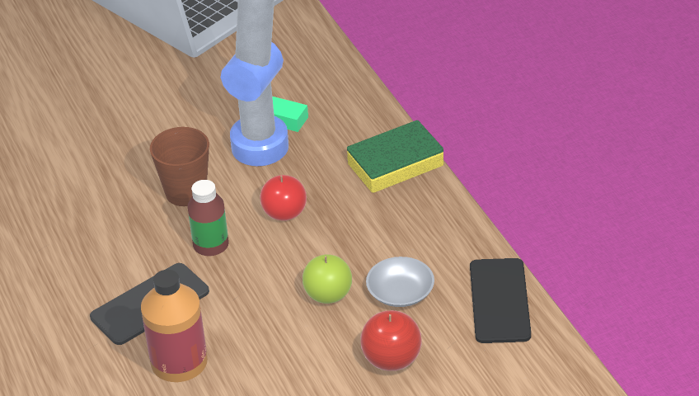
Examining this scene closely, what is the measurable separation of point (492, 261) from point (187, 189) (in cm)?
41.7

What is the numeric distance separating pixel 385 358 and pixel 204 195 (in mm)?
329

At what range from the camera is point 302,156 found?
2481 mm

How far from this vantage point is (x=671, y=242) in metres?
3.230

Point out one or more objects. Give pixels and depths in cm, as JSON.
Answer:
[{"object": "sponge", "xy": [395, 156], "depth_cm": 242.5}]

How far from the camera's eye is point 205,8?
8.938 ft

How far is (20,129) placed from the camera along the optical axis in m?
2.550

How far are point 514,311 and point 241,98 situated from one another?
1.545 ft

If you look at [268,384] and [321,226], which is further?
[321,226]

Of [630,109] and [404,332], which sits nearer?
[404,332]

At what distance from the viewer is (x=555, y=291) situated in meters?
3.151

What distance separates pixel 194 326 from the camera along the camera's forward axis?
2137 mm

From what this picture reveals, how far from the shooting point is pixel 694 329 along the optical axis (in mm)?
3070

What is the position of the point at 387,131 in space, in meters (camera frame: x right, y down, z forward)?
(0.052, -0.091, 2.464)

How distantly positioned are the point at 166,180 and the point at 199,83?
269 millimetres

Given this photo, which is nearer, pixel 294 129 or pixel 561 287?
pixel 294 129

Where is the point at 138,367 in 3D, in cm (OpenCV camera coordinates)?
(-25.8, 20.7, 220.3)

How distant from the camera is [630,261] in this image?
3.197 m
